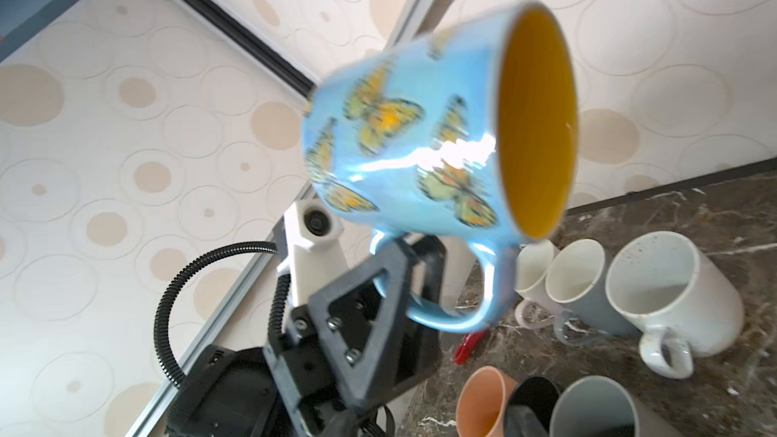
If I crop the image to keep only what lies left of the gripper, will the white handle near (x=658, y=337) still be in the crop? no
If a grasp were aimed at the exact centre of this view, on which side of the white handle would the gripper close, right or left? left
